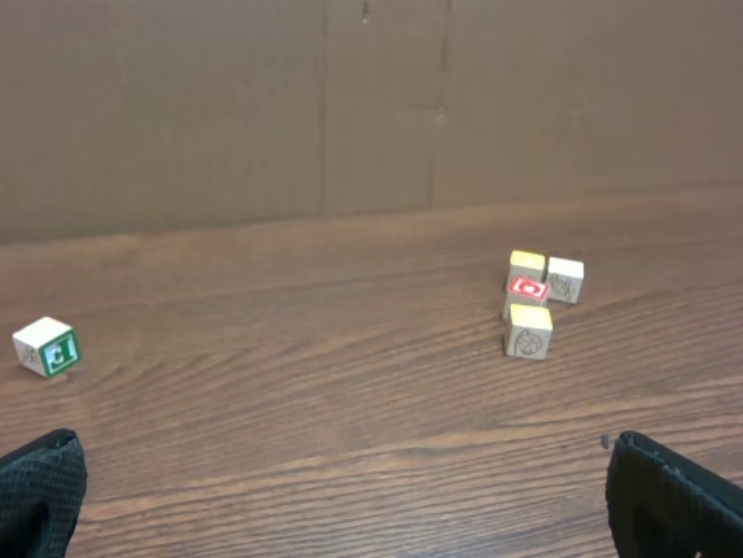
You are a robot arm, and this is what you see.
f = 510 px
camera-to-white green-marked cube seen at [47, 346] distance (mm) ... 354
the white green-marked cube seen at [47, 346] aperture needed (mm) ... 41
